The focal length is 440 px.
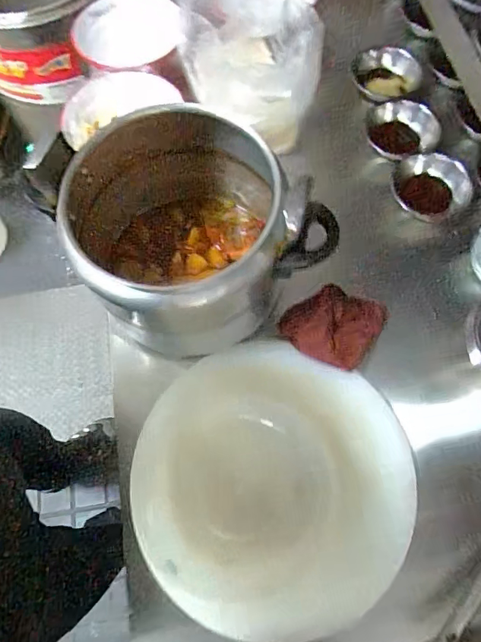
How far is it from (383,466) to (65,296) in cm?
127.0

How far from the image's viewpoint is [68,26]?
36.27 inches

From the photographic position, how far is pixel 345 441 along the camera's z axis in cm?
56.5

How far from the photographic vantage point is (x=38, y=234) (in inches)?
65.95

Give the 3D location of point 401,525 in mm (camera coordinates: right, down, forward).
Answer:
(194, 246, 528)

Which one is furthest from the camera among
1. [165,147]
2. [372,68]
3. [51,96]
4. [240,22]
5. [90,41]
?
[51,96]

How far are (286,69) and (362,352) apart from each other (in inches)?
16.74

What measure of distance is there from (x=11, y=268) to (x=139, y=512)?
130.7 cm

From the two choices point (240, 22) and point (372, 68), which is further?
point (372, 68)

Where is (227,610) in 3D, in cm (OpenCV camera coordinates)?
(-1.5, 33.6, 50.9)

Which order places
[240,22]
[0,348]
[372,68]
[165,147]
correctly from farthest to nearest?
[0,348] → [372,68] → [240,22] → [165,147]

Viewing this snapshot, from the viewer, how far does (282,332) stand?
2.103 feet

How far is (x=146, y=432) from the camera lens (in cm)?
55.8

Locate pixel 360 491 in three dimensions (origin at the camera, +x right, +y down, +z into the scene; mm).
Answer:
(150, 213, 548)

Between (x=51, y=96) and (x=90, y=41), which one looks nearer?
(x=90, y=41)

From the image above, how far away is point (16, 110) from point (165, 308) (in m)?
1.299

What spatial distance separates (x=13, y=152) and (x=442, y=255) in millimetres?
1447

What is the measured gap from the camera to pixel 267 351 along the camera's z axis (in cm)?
62.7

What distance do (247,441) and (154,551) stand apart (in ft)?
0.561

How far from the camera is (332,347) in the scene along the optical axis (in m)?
0.629

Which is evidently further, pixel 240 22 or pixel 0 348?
pixel 0 348

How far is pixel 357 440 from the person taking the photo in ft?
1.845

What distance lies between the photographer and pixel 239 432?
0.576 m
